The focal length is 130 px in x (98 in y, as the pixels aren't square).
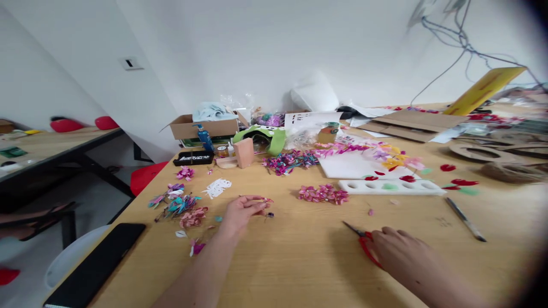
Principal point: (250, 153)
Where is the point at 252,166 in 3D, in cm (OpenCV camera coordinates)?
(0.9, 7.0, 55.8)

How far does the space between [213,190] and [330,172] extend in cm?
41.6

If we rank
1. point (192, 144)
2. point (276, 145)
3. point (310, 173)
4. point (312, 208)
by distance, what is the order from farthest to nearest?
point (192, 144) > point (276, 145) > point (310, 173) > point (312, 208)

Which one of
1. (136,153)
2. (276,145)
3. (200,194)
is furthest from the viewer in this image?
(136,153)

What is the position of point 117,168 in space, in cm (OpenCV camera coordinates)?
(-189.7, 27.7, 191.7)

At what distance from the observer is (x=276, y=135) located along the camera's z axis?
1.936 ft

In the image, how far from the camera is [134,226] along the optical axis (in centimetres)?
48.0

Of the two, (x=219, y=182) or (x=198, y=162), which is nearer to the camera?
(x=219, y=182)

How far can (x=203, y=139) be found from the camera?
0.638 metres

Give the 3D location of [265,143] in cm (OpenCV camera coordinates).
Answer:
(7.9, -7.0, 69.2)

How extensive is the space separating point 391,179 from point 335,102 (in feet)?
2.992

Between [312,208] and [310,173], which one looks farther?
[310,173]

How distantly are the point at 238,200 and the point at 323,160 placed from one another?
15.57 inches

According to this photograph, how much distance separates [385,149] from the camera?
0.525 meters

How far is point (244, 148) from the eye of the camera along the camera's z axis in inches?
18.95

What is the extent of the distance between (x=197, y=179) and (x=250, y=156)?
0.236 metres

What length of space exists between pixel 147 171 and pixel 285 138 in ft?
3.581

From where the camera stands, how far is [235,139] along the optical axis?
58.0cm

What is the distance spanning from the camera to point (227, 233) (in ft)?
0.849

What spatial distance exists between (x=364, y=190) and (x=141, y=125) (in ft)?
5.009

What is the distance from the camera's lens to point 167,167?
23.88 inches

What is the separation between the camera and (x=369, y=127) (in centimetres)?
80.7

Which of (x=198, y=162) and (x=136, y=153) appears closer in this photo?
(x=198, y=162)
